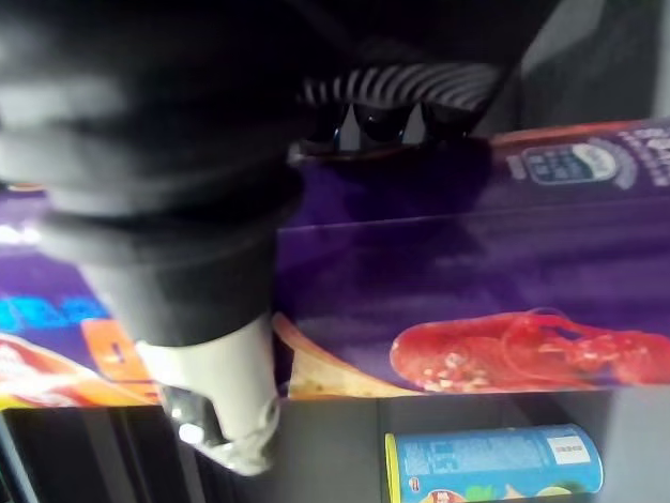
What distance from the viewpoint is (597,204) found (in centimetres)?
7.4

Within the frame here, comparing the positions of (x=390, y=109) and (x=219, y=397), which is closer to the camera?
(x=219, y=397)

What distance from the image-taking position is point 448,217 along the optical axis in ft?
0.246

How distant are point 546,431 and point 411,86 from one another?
362 mm

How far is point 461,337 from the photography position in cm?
8.0

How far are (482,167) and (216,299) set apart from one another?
0.232ft

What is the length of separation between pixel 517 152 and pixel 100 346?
12.1 cm

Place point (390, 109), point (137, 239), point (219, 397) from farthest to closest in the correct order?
1. point (390, 109)
2. point (219, 397)
3. point (137, 239)

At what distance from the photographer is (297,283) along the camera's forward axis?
78 mm

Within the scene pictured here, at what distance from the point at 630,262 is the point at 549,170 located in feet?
0.089

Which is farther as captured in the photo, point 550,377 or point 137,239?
point 550,377

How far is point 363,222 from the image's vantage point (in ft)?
0.248

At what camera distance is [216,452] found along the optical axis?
74 mm

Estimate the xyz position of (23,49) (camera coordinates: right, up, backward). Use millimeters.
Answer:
(-35, 23, -35)

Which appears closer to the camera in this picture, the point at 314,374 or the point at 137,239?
the point at 137,239

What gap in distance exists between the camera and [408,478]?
283 millimetres

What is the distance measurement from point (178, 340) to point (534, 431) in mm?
366

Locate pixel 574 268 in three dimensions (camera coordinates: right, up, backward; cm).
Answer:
(5.4, -0.4, -7.5)

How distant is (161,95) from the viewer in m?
0.041

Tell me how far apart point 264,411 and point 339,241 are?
0.044 metres

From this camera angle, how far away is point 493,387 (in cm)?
8.5

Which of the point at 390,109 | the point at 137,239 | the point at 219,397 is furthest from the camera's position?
the point at 390,109

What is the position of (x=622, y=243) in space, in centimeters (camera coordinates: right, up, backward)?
(6.4, 0.2, -7.4)
